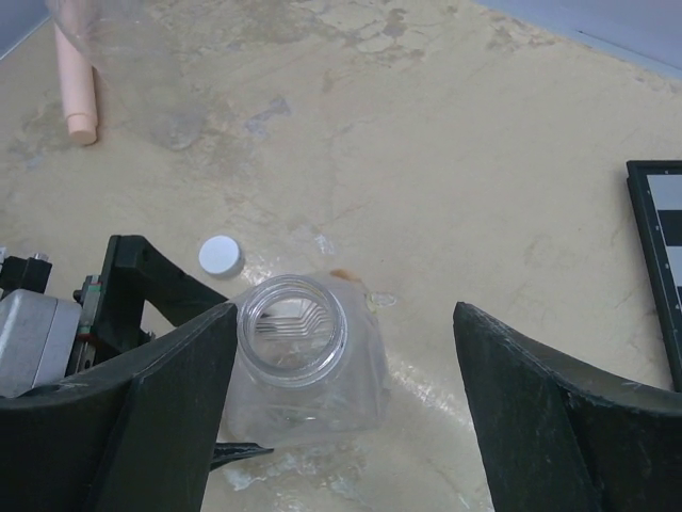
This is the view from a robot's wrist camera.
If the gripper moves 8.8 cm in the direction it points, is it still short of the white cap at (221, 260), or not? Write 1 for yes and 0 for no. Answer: 1
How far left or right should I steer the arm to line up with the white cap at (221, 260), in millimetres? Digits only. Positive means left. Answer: 118
